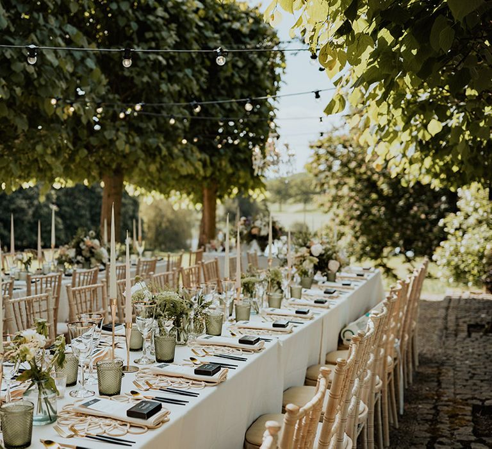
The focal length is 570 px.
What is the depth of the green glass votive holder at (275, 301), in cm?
468.0
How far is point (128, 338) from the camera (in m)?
2.830
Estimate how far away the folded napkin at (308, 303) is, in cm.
492.6
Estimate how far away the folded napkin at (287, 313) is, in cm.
443.8
